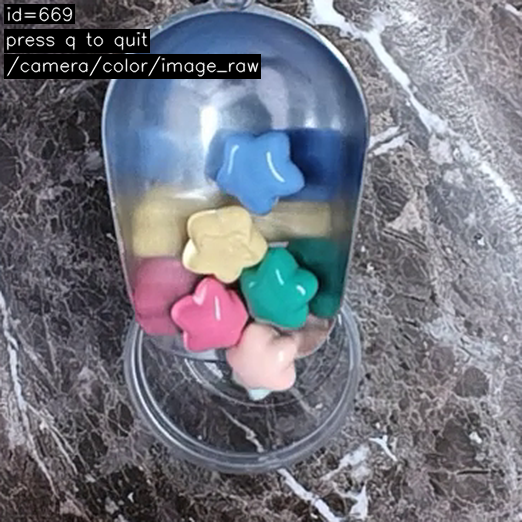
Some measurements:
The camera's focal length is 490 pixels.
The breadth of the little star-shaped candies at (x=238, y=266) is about 0.022 m.
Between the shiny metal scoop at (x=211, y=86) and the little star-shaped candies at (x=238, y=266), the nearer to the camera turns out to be the shiny metal scoop.
